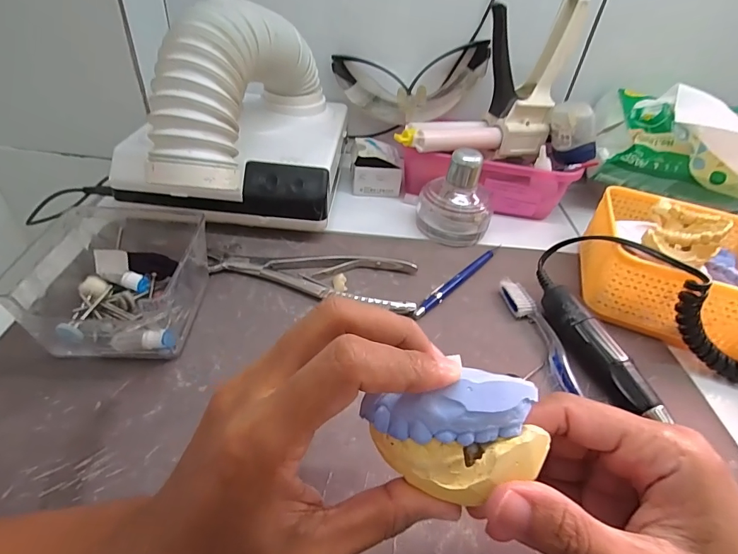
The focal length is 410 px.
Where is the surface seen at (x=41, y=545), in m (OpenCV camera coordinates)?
(-0.125, 0.102, 0.156)

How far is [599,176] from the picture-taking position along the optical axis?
0.45m

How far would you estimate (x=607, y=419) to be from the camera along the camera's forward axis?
0.16 metres

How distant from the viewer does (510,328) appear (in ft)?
1.07

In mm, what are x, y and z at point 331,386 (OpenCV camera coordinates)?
(-12, 34, 125)

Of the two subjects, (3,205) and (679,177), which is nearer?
(679,177)

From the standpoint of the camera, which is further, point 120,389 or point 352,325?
point 120,389

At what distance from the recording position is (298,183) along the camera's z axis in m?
0.36

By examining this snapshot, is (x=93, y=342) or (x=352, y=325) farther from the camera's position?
(x=93, y=342)

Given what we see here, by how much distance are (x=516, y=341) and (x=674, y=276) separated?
12.0 cm

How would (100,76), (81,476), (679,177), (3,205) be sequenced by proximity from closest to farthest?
(81,476) < (679,177) < (3,205) < (100,76)

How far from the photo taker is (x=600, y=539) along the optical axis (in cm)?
13.4

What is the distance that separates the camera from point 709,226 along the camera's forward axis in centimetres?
33.4

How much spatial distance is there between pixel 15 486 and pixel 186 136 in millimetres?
217

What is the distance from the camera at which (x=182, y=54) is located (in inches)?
10.39

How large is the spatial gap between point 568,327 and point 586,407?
0.504 feet

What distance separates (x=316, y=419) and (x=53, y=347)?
0.757 ft

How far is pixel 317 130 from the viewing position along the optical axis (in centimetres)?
42.9

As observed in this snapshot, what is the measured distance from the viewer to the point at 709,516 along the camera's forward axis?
13.7 centimetres

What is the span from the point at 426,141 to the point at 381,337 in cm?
30.0

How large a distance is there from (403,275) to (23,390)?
0.28 m

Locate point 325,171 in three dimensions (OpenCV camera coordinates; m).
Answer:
(-0.038, -0.094, 0.363)

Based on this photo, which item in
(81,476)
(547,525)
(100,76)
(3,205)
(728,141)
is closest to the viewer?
(547,525)
